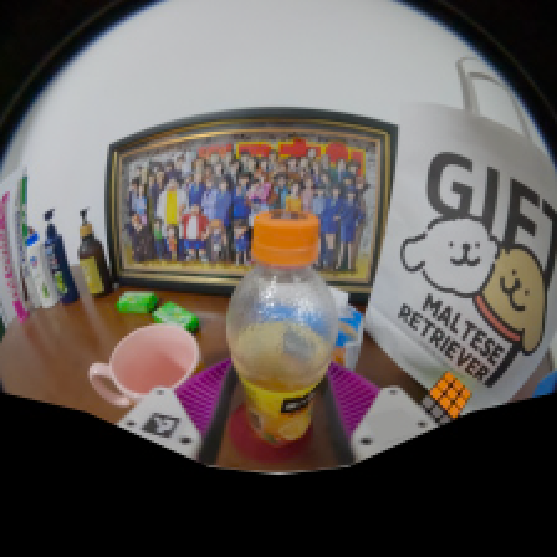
Along the viewing direction, how far away is point (x=177, y=230)? Report lengths in centimeters. Answer in JSON. -> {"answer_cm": 38.4}
Is it the case that the framed group photograph at (x=249, y=200) is closer to the camera than the pink cup at (x=142, y=369)? Answer in JSON. -> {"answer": false}
How much is the distance from the pink cup at (x=142, y=369) to point (x=366, y=135)? Report lengths in centimeters. Answer in JSON. -> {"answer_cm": 48.2}
